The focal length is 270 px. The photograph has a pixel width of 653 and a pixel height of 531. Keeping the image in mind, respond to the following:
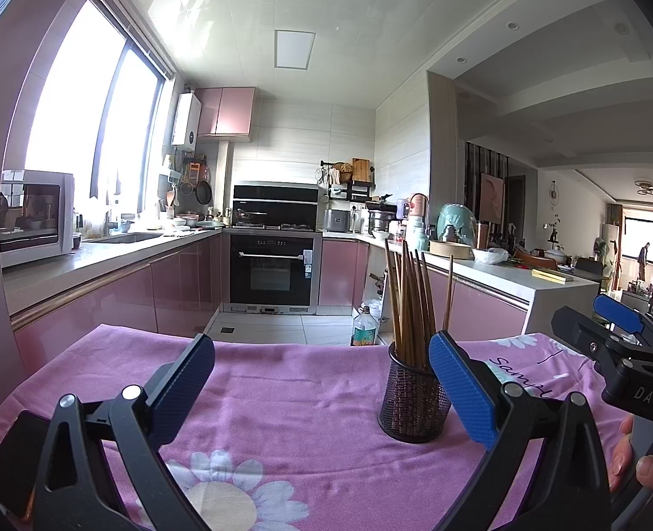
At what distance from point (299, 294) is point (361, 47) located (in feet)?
7.08

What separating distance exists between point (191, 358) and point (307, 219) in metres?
2.65

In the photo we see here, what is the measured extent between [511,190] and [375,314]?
10.773ft

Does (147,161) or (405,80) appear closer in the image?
(147,161)

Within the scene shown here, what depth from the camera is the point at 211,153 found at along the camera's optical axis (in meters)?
2.46

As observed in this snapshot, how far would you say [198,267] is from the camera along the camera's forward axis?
5.211ft

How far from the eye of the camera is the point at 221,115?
7.225ft

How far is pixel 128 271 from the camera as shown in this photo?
688 millimetres

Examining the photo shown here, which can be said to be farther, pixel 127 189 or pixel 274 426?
pixel 127 189

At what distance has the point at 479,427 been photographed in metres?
0.07

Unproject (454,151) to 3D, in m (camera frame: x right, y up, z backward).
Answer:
(0.976, 0.859, -1.738)

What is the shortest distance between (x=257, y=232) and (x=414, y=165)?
4.640ft

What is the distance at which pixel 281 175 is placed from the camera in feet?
8.82

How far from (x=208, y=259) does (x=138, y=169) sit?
3.218 ft

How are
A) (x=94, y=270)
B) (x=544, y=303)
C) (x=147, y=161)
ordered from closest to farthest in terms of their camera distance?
(x=94, y=270) < (x=544, y=303) < (x=147, y=161)

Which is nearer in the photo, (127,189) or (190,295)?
(190,295)

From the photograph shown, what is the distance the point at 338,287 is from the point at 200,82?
2466mm

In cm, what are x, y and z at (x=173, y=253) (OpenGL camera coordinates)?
(-72.4, 5.3, -112.0)

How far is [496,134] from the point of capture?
2.65 m

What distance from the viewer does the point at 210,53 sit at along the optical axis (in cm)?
150.0

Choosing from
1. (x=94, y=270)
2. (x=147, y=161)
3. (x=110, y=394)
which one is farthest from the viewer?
(x=147, y=161)

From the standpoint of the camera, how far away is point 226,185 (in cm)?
257.1

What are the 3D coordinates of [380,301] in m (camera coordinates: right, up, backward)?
(0.397, -0.265, -1.945)
